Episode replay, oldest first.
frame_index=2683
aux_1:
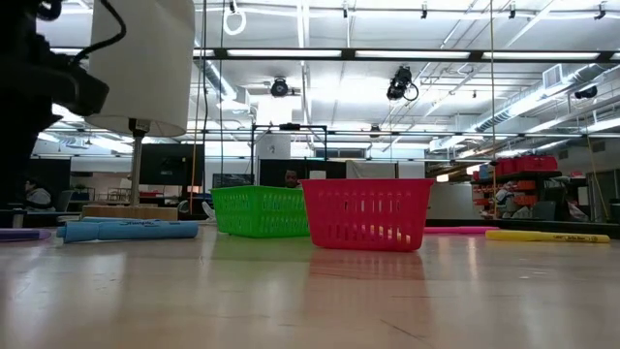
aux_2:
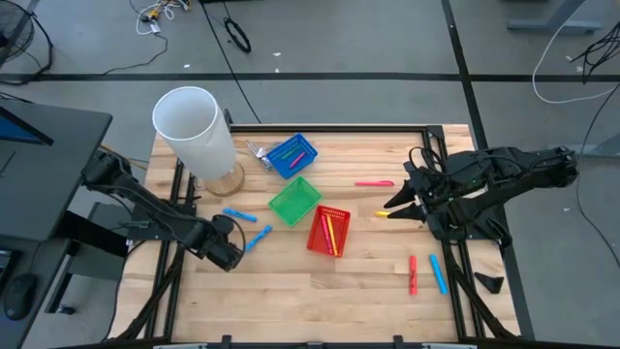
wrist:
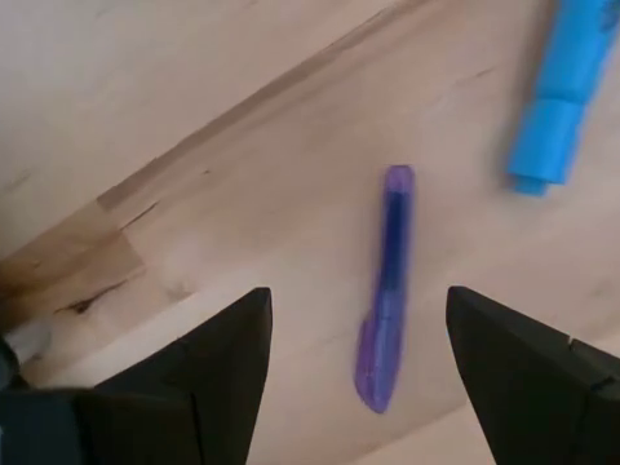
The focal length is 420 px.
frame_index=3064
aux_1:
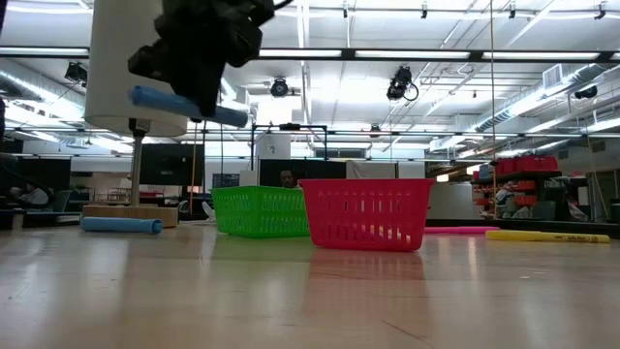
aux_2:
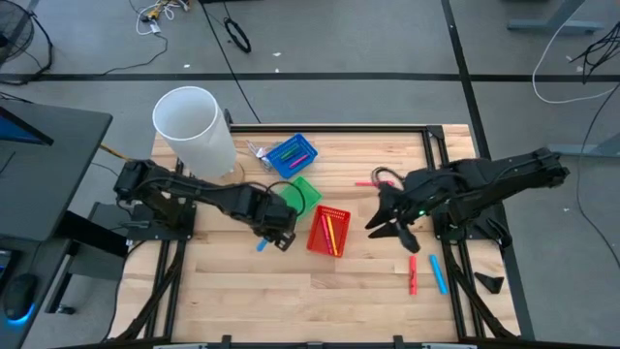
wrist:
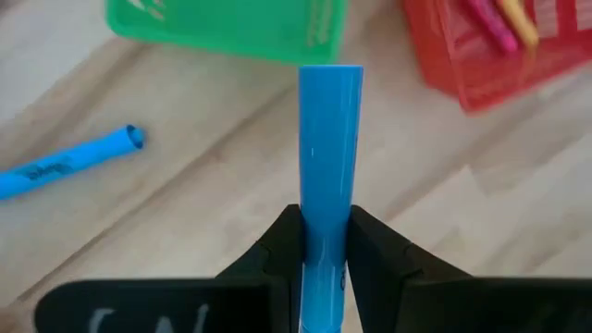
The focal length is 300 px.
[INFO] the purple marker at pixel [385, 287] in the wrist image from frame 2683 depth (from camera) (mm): 148
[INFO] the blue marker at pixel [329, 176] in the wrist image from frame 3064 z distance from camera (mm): 86
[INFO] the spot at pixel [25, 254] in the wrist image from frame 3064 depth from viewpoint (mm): 217
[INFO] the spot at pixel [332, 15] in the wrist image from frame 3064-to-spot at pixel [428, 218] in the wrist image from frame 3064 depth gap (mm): 99
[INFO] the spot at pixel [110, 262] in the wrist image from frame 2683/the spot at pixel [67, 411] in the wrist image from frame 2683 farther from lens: spot at pixel [110, 262] in the wrist image from frame 2683
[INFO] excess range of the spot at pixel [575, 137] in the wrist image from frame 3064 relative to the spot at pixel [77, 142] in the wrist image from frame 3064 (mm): 55
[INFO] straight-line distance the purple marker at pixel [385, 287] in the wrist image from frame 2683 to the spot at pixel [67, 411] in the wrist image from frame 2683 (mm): 121
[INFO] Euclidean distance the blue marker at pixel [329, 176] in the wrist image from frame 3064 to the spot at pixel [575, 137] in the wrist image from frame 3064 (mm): 291
